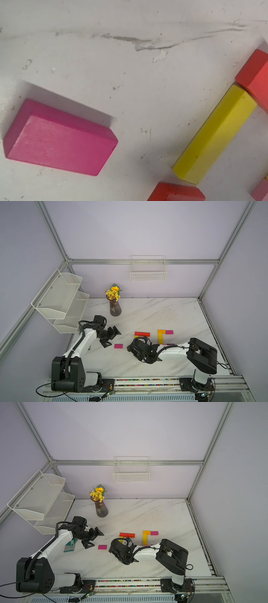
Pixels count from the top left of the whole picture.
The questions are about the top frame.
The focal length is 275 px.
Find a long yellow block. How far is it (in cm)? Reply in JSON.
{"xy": [214, 132], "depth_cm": 23.1}
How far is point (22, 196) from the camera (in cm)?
17.7
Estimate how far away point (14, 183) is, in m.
0.17
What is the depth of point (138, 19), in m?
0.16
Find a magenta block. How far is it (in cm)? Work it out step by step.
Location: (59, 138)
Edges: (11, 125), (106, 160)
Size in the image = sqrt((106 - 11)^2 + (160 - 125)^2) = 101 px
True size: about 6.1 cm
Distance = focal length * true size / size in the image = 275 * 6.1 / 101 = 16.6 cm
